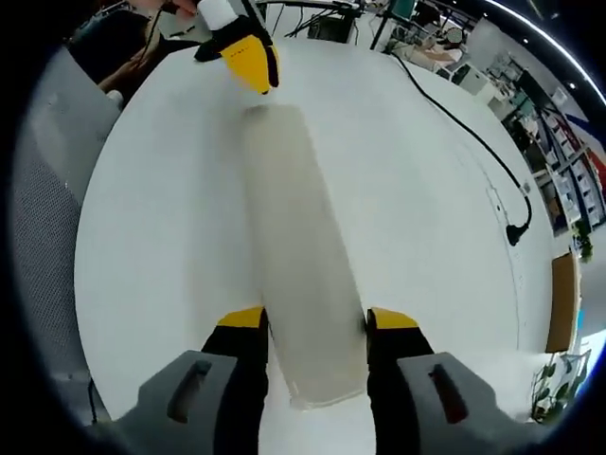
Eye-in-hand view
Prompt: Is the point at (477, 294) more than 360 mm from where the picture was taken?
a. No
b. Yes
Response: a

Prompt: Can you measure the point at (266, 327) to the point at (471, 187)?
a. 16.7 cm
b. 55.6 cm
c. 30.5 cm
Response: c

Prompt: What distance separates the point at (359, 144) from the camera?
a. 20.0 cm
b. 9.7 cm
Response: a

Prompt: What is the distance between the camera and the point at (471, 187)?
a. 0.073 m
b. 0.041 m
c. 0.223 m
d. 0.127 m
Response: c

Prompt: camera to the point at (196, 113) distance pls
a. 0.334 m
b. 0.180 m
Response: b

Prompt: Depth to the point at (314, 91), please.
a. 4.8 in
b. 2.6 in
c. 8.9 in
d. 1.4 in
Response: c

